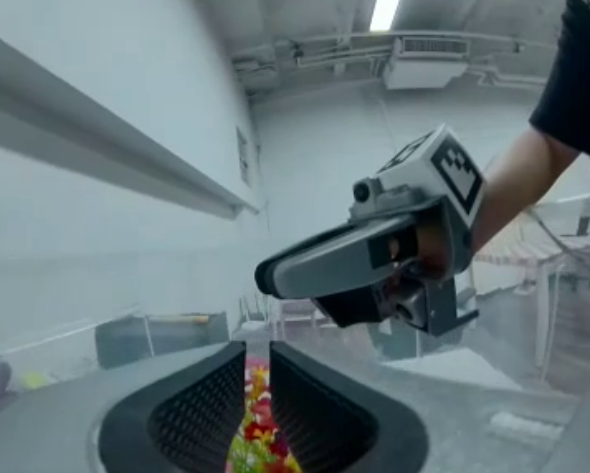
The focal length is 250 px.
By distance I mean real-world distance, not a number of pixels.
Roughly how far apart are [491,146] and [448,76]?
112.9cm

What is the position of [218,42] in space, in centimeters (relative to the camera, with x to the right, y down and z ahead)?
(-67.1, -182.6, 187.7)

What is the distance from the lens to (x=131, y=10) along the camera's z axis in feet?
2.08

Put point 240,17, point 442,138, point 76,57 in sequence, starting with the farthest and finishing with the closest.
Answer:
point 240,17, point 76,57, point 442,138

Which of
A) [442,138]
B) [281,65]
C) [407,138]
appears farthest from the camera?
[407,138]

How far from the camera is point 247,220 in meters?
2.61

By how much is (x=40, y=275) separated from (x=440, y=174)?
802 mm

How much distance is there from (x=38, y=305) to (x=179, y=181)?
103.0cm

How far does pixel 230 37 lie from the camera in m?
1.98

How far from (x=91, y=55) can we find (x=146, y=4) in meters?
0.57

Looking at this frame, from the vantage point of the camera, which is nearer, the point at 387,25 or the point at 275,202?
the point at 387,25

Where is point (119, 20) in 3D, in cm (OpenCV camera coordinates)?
(-61.1, -78.1, 57.6)

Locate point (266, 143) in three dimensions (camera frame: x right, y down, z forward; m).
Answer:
(-0.355, -1.229, 3.116)

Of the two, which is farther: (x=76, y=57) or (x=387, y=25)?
(x=387, y=25)

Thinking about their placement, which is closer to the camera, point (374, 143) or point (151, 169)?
point (151, 169)

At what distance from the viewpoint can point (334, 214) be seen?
3.06 m

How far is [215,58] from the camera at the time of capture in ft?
5.75

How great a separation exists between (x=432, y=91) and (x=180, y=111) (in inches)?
135.81

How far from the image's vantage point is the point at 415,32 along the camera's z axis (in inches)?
79.94

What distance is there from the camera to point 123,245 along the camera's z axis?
80.8 centimetres

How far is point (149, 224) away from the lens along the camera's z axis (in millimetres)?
993

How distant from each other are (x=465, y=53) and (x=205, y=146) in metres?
3.13

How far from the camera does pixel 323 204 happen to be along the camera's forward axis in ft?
10.08
